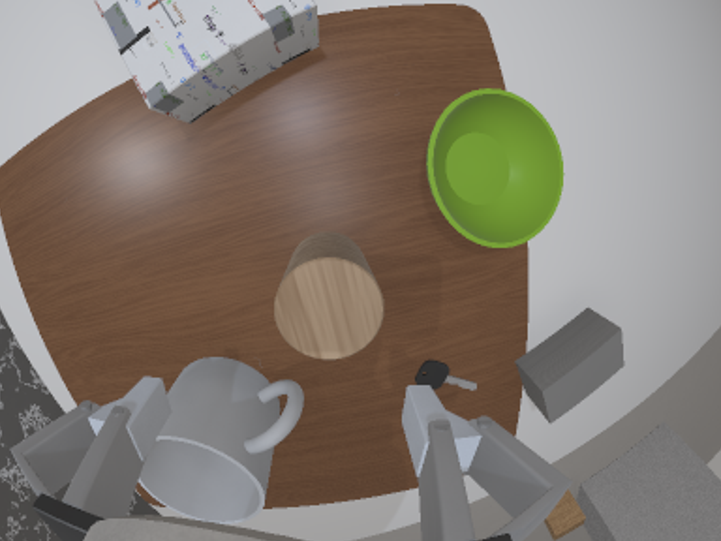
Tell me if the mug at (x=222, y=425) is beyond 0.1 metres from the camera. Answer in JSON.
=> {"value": true}
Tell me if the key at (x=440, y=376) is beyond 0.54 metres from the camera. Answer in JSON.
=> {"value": false}
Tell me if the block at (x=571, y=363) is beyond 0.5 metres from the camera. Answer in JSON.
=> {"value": false}
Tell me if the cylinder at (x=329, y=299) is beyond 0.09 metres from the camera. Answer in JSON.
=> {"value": true}
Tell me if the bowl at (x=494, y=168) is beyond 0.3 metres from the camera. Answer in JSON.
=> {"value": false}
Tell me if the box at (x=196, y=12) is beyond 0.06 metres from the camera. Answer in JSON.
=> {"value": true}
